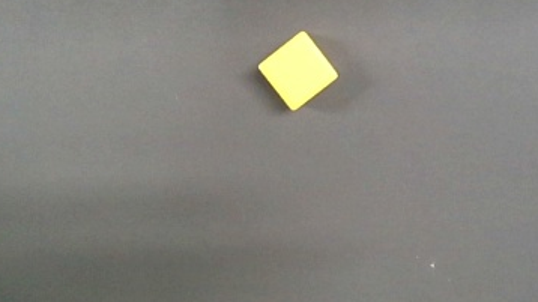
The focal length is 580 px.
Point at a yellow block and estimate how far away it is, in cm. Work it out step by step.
Location: (299, 71)
Edges: (276, 88), (322, 52)
Size in pixels = √((322 − 276)² + (88 − 52)²) = 58 px
Actual size ≈ 5.0 cm
Depth = focal length × actual size / size in pixels = 580 × 5.0 / 58 = 50.0 cm
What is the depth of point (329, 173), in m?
0.561
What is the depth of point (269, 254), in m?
0.574
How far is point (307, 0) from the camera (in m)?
0.540
